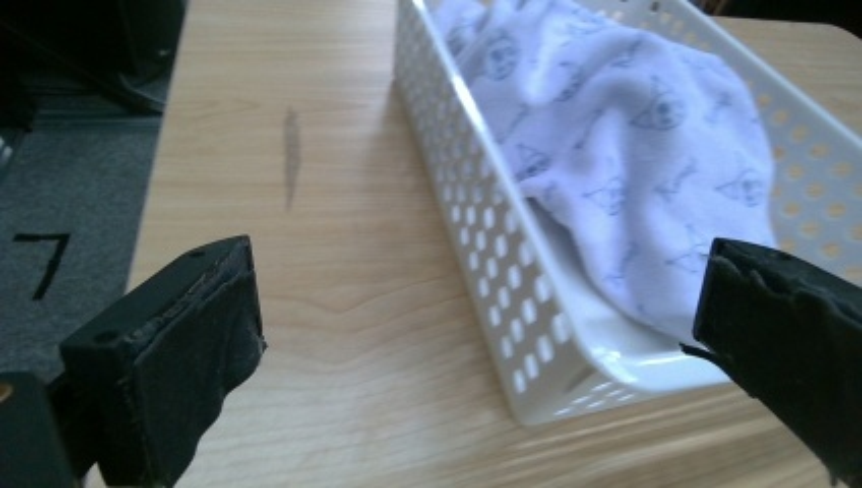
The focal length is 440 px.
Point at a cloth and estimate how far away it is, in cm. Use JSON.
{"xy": [621, 110], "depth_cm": 23.7}
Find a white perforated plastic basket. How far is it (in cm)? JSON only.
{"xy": [584, 362], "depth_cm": 12.8}
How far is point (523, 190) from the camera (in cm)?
25.7
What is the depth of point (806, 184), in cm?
24.5
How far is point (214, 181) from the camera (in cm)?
24.2
